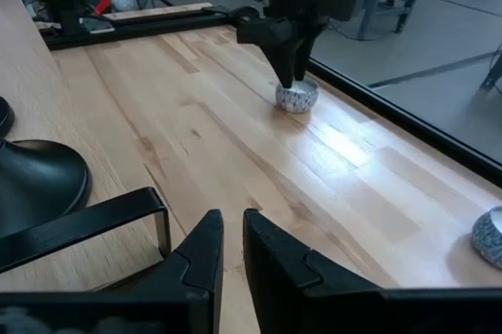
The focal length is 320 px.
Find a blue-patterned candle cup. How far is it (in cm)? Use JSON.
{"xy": [496, 229], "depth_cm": 28.1}
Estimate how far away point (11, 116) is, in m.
0.18
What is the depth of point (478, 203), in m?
0.35
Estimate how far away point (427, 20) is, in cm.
356.5
